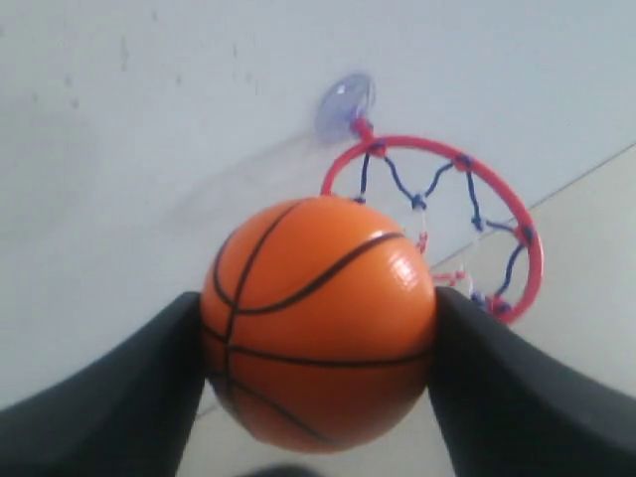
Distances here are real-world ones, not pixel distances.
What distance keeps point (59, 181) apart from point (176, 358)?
0.110m

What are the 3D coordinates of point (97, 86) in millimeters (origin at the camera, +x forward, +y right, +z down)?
(161, -71, -42)

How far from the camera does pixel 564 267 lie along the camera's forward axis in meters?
0.523

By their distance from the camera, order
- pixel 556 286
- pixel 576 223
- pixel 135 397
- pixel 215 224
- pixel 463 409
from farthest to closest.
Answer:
pixel 576 223 → pixel 556 286 → pixel 215 224 → pixel 463 409 → pixel 135 397

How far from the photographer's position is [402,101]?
27.2 cm

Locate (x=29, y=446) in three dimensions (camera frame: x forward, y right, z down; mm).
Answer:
(54, -31, 25)

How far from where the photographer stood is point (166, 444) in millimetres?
89

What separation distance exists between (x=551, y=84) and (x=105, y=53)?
13.22 inches

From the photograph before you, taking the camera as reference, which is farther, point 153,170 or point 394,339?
point 153,170

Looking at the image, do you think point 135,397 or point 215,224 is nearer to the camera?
point 135,397

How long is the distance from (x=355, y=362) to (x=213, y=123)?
132 mm

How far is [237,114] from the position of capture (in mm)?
205

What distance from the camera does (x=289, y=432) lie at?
0.103m

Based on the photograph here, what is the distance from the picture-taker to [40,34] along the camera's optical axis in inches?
5.58

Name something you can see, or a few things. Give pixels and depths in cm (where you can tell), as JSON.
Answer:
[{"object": "orange ball", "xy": [318, 320], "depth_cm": 9.6}, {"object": "hoop", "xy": [447, 213]}]

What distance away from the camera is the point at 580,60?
1.253 feet

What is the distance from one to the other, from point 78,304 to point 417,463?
0.272 meters

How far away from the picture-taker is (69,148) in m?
0.169
